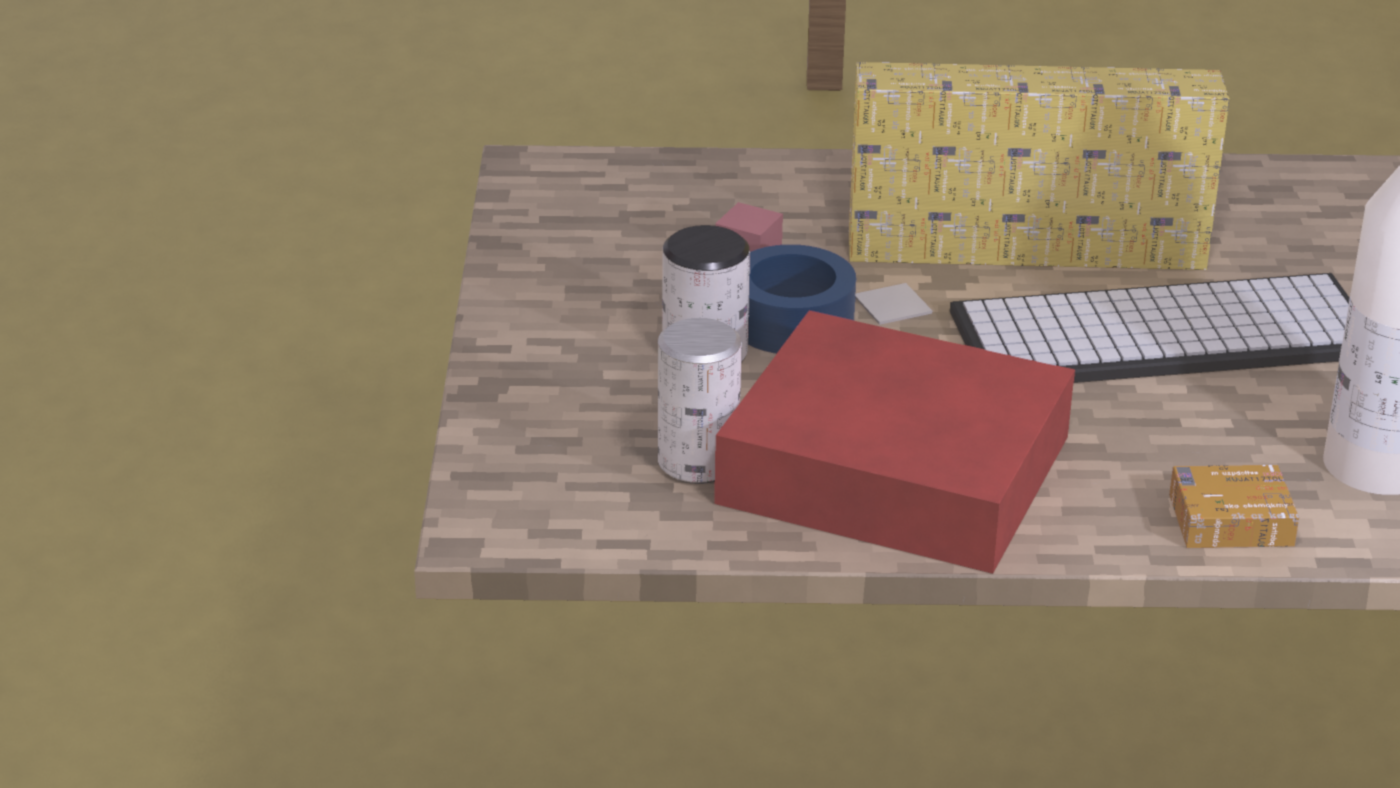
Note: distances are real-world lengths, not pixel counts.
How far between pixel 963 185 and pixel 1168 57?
6.878 ft

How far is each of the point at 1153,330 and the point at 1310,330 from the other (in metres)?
0.138

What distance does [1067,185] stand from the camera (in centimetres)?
237.0

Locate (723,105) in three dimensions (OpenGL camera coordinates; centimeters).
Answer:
(3.8, 46.3, -419.8)

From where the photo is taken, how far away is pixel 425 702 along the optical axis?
293.9 cm

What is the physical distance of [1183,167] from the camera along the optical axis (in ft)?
7.730

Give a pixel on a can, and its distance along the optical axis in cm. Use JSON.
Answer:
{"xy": [695, 394], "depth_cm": 206.5}

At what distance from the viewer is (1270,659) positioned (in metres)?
3.019

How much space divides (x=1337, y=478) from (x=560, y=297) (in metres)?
0.702

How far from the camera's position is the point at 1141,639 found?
304.8 cm

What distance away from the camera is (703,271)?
7.201 feet

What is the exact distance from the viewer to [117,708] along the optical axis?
9.596 ft

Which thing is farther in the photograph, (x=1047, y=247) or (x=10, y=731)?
(x=10, y=731)

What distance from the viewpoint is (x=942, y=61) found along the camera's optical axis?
4.342 m

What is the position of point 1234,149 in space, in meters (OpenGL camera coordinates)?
(0.835, 0.382, -4.087)

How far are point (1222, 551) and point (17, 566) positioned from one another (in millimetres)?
1651

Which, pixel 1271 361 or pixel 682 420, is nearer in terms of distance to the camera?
pixel 682 420
